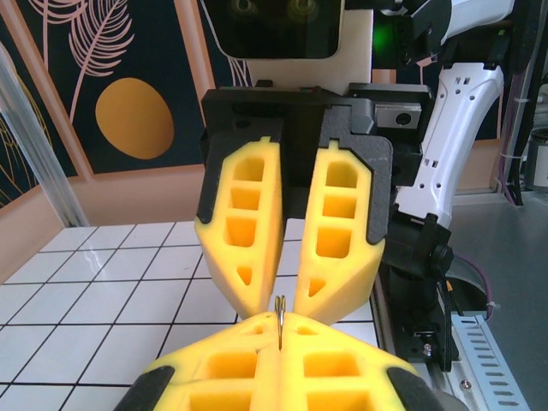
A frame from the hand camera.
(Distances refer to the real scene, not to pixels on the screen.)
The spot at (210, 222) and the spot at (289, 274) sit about 47 cm from each other.
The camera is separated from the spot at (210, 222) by 12 cm.
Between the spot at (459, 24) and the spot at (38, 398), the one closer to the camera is the spot at (459, 24).
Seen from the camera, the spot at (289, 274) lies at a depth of 57 cm.
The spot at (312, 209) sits 11 cm from the camera.
